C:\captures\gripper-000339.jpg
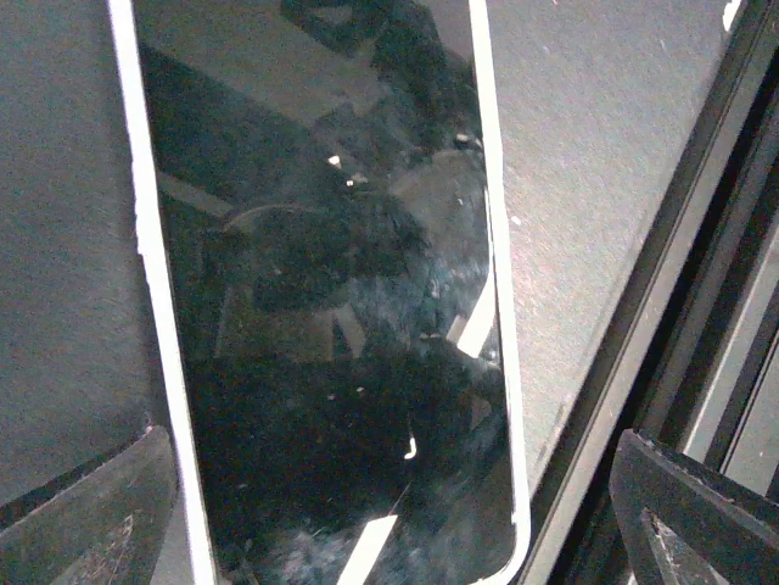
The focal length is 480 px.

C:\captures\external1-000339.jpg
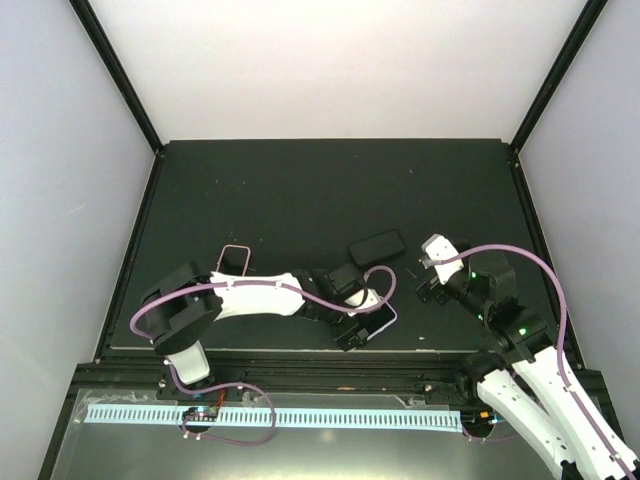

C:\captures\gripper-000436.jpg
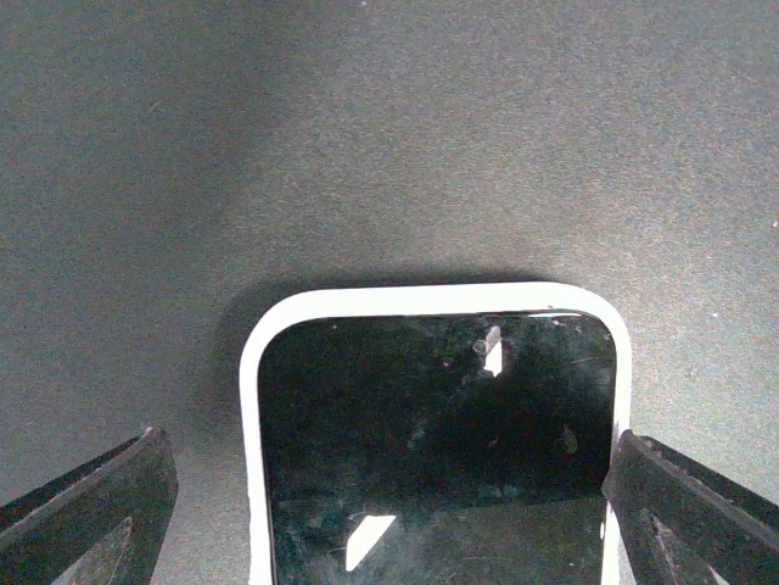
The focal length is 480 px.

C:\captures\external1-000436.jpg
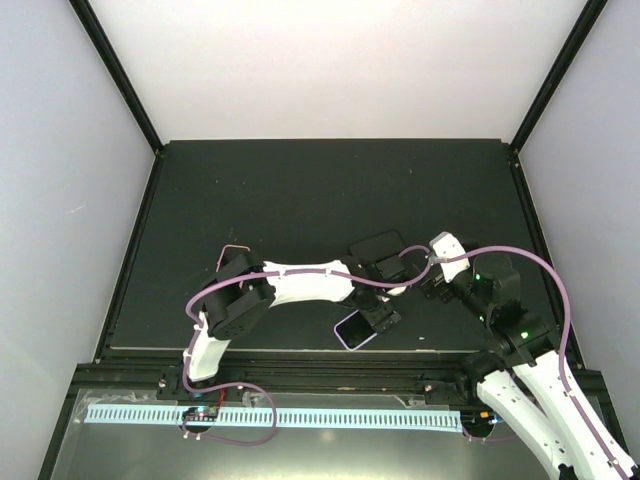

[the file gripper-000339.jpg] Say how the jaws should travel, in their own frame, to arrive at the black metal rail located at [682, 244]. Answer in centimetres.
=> right: 8.3, then up: 2.5, then forward: 6.0
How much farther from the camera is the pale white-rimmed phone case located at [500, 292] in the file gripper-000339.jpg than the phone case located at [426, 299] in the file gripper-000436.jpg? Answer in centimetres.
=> 2.8
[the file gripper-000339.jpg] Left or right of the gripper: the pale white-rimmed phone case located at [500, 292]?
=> right
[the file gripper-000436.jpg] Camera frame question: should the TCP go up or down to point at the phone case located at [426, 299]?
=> up
